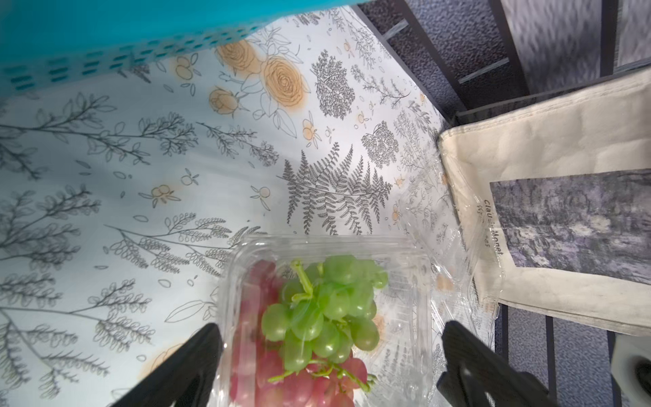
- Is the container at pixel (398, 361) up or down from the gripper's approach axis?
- down
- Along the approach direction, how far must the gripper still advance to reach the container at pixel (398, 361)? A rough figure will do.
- ~4 inches
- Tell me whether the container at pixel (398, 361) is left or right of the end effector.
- right
